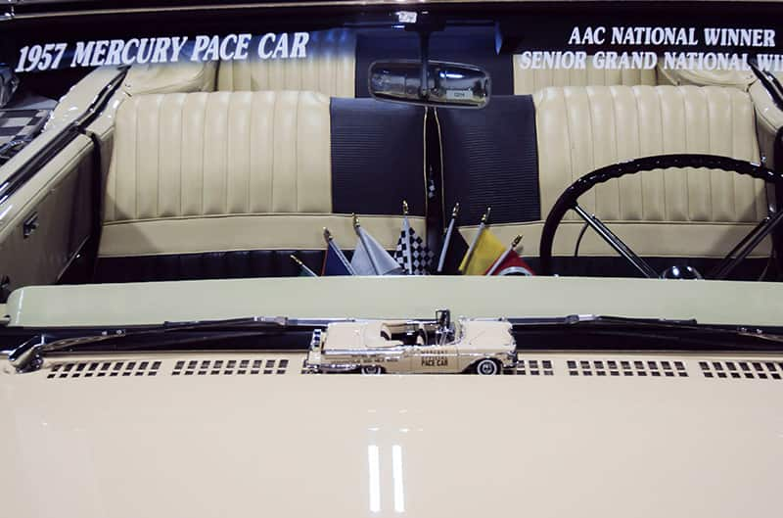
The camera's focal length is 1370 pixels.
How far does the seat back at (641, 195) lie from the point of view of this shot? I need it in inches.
Looks like 106.5 in.
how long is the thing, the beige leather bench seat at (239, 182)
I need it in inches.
Best guess, 24.8 in.
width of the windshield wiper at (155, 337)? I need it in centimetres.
Somewhere near 3.0 cm.
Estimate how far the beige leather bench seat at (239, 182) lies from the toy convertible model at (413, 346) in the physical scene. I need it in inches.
approx 36.3 in
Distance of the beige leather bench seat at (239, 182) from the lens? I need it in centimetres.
The beige leather bench seat at (239, 182) sits about 272.9 cm away.
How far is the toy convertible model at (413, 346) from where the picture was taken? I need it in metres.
It's roughly 1.914 m from the lens.
